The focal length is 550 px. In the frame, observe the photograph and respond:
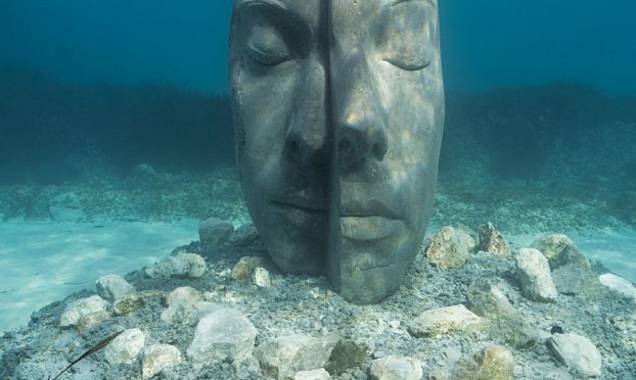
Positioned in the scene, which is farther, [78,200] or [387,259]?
[78,200]

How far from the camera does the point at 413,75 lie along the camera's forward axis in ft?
15.0

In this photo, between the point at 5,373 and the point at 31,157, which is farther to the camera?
the point at 31,157

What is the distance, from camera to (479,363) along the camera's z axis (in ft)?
11.0

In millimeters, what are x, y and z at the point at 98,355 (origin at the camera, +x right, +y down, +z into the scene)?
(-1520, 1150, 3786)

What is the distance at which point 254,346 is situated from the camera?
146 inches

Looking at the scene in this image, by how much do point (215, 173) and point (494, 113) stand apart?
9.47 m

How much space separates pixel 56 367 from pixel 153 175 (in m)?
10.1

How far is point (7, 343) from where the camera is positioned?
163 inches

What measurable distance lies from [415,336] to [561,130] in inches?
612

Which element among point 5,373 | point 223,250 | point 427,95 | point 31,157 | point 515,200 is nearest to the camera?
point 5,373

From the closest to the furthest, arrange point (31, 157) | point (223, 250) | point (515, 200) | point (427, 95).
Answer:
point (427, 95) → point (223, 250) → point (515, 200) → point (31, 157)

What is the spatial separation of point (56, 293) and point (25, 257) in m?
2.00

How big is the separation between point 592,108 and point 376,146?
59.6 feet

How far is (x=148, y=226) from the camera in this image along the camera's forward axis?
9470 millimetres

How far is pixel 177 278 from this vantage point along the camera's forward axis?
5.04 metres

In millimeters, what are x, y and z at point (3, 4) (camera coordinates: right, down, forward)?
(-38147, -22533, 65602)

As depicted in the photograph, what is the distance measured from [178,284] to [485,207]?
7056mm

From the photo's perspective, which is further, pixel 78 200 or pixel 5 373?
pixel 78 200

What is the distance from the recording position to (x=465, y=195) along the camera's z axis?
11397 mm

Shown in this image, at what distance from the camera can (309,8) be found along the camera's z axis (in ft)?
14.0

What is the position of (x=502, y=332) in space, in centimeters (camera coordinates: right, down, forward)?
(131, 101, 394)

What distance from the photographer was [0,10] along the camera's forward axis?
7146 centimetres
